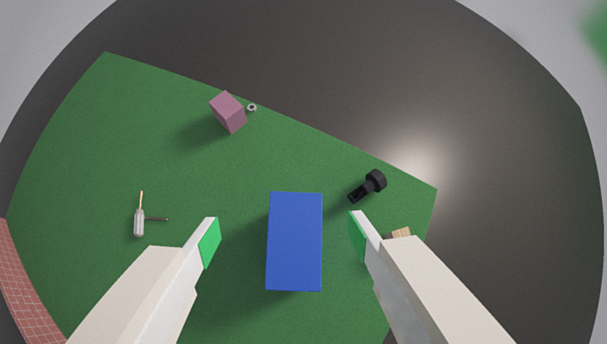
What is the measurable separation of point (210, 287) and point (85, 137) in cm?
50.0

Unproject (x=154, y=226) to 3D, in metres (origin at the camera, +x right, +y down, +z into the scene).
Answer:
(-0.266, 0.096, 0.345)

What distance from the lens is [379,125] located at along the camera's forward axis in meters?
1.45

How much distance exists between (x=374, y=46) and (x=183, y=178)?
6.455 ft

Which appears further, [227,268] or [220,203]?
[220,203]

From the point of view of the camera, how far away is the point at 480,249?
1.16m

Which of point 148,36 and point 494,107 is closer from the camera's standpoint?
point 494,107

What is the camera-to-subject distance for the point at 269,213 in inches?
10.58

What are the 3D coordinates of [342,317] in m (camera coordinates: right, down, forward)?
(0.062, 0.230, 0.311)

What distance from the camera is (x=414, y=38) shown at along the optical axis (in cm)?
188.6

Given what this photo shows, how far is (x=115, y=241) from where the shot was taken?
32.5cm

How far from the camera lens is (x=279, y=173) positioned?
0.39m

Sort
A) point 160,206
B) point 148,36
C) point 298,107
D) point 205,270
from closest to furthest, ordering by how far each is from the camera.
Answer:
point 205,270 → point 160,206 → point 298,107 → point 148,36

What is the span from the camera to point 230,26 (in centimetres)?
178.2

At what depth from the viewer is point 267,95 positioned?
4.863 feet

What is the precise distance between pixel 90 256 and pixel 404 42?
250.7cm

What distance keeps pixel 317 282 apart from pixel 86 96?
2.556ft
